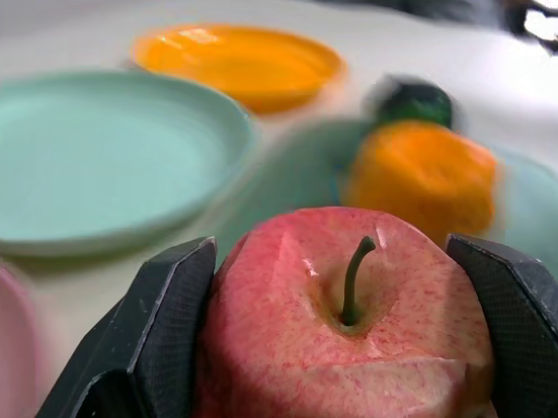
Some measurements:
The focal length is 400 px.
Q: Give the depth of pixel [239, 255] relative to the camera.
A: 8.8 cm
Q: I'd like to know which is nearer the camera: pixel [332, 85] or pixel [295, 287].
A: pixel [295, 287]
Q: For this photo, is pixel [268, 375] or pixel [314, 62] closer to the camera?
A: pixel [268, 375]
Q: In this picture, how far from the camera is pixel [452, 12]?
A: 84.9 cm
